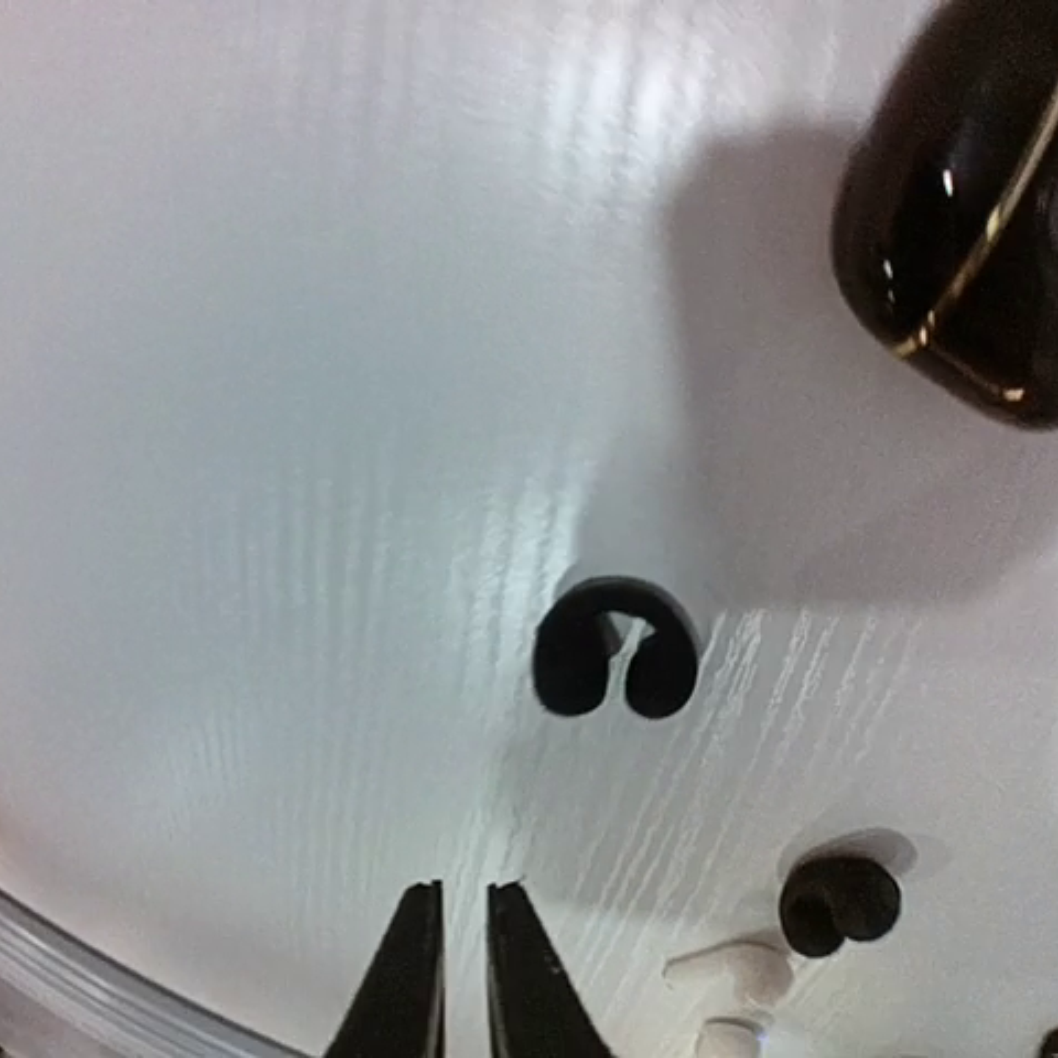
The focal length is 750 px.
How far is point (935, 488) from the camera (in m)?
0.095
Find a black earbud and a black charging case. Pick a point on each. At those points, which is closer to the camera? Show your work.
Black earbud: pixel (576, 638), depth ≈ 12.1 cm
Black charging case: pixel (997, 197), depth ≈ 5.9 cm
Compare the depths: 5.9 < 12.1
Closer to the camera: black charging case
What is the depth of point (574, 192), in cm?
9.5
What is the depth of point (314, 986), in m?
0.217
